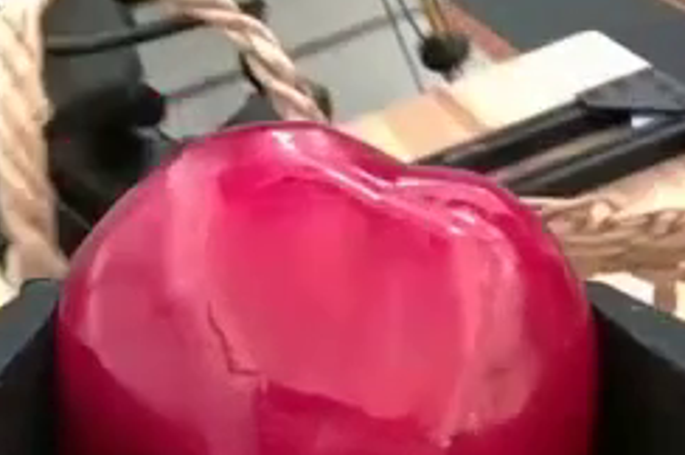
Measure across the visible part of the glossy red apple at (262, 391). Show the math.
True span ≈ 5.3 cm
Edges: (60, 391), (593, 391)
Apparent span = 593 − 60 = 533 px
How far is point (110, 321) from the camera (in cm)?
8.8
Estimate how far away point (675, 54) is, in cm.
223.4
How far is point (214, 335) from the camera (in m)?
0.084
